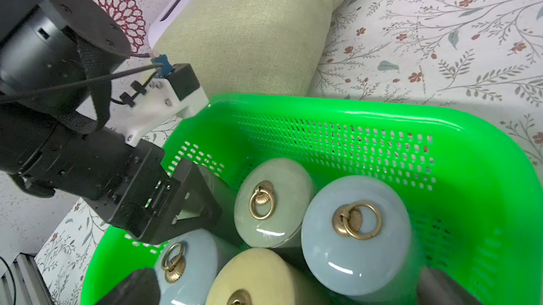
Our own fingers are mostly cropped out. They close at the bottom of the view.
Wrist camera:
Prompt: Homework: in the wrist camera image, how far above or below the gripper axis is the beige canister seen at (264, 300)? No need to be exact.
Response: 0.10 metres down

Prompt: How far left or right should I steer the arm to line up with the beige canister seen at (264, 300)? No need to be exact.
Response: 0.02 metres left

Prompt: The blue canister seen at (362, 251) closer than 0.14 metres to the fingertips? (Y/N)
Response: Y

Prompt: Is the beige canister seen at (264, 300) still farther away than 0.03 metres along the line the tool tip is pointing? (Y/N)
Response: Y

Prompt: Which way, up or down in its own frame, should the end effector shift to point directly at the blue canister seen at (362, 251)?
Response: down

